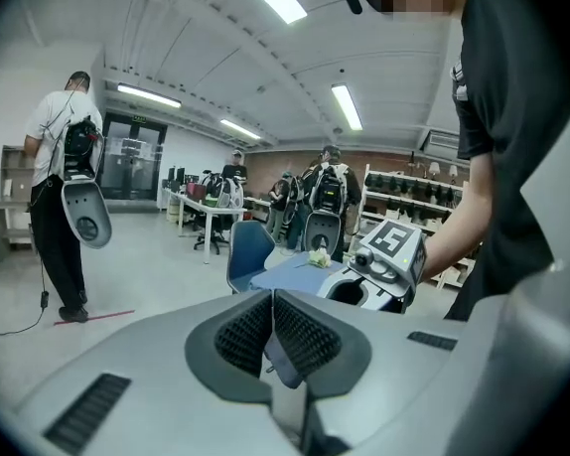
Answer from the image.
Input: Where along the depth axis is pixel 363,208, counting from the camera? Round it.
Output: Its depth is about 10 feet.
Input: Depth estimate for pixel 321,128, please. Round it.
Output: Its depth is about 11 feet.
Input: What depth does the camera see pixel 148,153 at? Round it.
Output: Roughly 10 feet from the viewpoint.
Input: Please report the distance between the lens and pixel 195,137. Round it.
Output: Somewhere near 13 feet.
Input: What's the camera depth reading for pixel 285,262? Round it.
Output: That's 3 feet.
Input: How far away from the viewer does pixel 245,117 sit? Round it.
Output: Pixel 245,117 sits about 11 feet away.
